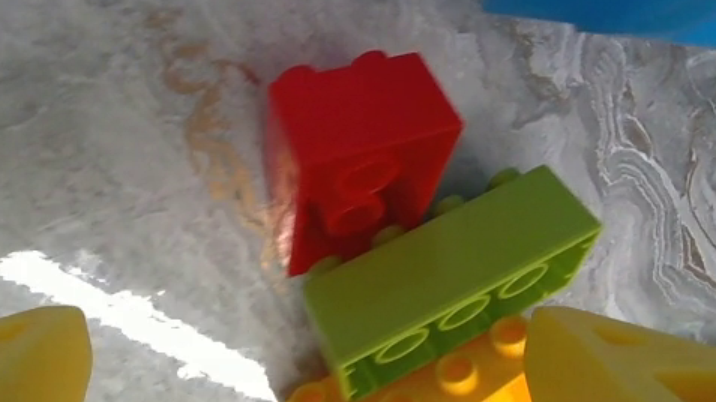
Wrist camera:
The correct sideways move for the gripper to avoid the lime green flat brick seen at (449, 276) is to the left.
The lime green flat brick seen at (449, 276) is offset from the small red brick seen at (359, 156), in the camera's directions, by 0.8 in right, 1.0 in down and 0.6 in forward.
